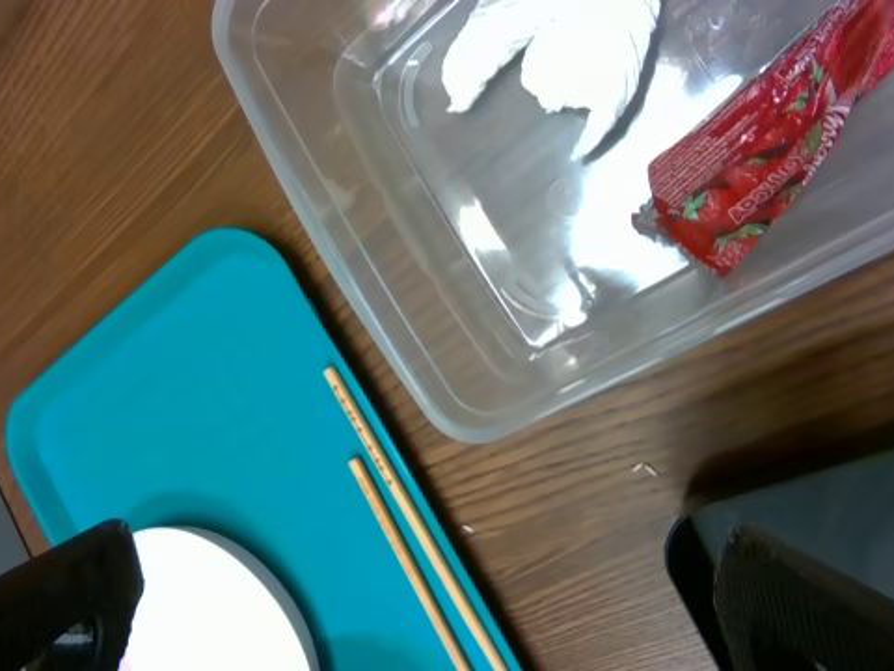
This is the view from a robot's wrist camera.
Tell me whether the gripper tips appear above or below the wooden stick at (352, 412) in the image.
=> below
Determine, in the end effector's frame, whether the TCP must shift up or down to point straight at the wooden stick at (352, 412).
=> down
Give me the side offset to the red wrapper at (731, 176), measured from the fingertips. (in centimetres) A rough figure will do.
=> right 11
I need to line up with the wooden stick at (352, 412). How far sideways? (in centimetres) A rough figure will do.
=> left 4
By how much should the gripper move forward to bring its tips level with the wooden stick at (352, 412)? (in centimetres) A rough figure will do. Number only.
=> 21
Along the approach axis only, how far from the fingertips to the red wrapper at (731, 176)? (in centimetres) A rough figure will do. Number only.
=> 15
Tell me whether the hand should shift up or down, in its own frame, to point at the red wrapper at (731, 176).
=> up
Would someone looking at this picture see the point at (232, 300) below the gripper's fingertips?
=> no
